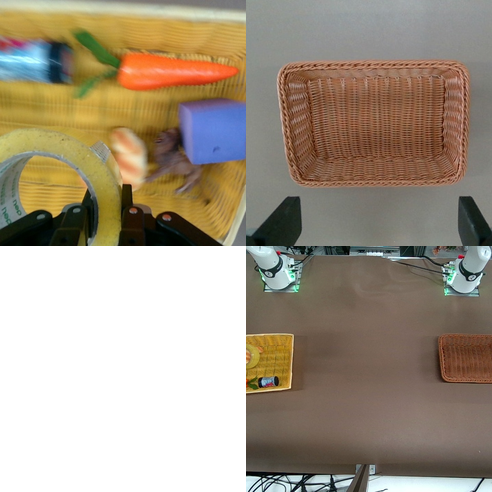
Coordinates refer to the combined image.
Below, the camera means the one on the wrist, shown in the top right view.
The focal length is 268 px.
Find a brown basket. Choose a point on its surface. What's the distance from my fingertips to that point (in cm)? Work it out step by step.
Where the fingertips would meet: pixel (380, 202), depth ≈ 16.4 cm
Brown basket: pixel (375, 67), depth ≈ 46.9 cm
Ahead = object depth − fingertip depth = 46.9 − 16.4 = 30.5 cm
Right of the fingertips ≈ -2.8 cm
Down from the fingertips ≈ -12.1 cm
Distance = √(ahead² + right² + down²) = √(30.5² + (-2.8)² + (-12.1)²) = 32.9 cm
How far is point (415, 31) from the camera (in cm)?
51.2
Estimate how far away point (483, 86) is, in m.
0.538
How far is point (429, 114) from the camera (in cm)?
54.6
